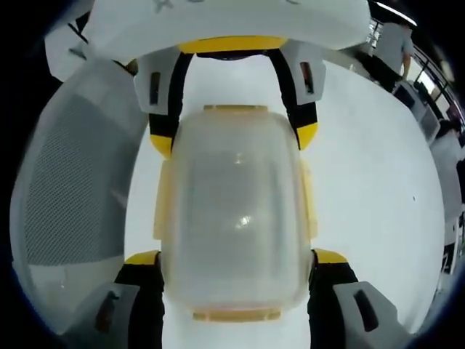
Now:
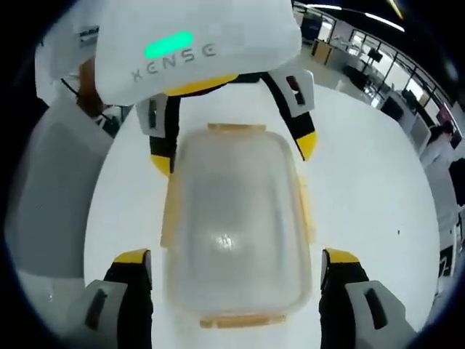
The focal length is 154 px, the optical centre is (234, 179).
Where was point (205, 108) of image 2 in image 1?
[253, 75]
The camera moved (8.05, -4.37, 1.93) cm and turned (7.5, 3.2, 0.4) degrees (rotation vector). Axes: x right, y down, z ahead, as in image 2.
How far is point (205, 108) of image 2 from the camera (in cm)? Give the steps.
Same point in image 1: (253, 75)
Lens distortion: too large to triangulate
Depth: about 28.0 cm
